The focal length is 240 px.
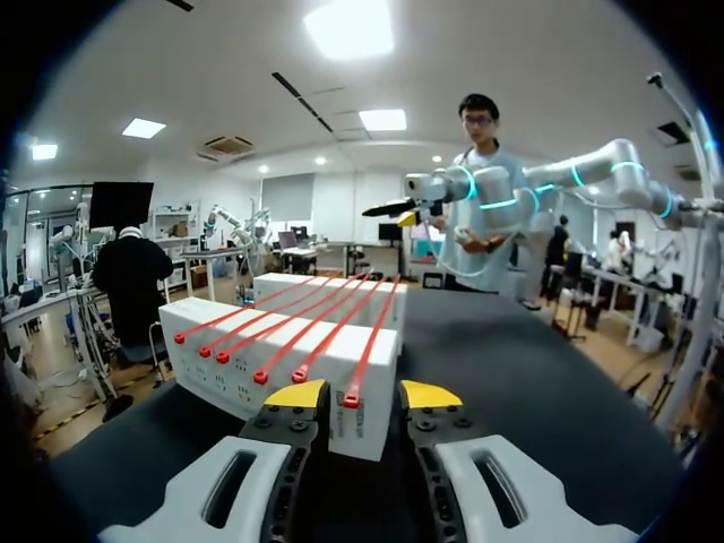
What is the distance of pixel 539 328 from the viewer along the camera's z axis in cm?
48.2

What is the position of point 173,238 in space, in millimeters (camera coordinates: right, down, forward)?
(-3565, -772, 3295)

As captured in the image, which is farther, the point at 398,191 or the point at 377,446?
the point at 398,191

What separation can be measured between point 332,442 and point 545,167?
38.92 inches

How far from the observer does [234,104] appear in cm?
199.2

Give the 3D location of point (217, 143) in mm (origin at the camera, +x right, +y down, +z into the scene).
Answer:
(-2533, -2319, 2977)

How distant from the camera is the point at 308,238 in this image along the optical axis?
5.321 m

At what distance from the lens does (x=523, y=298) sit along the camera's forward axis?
6.959 ft

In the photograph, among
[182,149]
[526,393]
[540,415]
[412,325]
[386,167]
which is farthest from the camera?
[386,167]

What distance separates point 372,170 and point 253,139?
287.9 centimetres

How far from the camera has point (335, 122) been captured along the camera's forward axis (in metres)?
2.943

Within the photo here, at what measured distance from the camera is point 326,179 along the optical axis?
5.534 m

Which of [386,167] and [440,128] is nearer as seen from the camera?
[440,128]

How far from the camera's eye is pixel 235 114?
225.2 centimetres

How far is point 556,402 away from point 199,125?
4062 millimetres

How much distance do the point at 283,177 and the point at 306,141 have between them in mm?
2463

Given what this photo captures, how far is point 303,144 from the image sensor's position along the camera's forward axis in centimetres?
373.5

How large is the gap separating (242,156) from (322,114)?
2.285 metres

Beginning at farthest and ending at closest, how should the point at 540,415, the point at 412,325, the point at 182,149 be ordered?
the point at 182,149
the point at 412,325
the point at 540,415

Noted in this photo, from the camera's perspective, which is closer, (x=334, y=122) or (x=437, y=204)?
(x=437, y=204)

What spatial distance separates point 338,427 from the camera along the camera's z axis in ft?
0.561

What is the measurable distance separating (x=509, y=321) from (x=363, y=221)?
5.212 m

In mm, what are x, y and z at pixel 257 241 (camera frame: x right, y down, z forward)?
(-1463, -512, 2922)
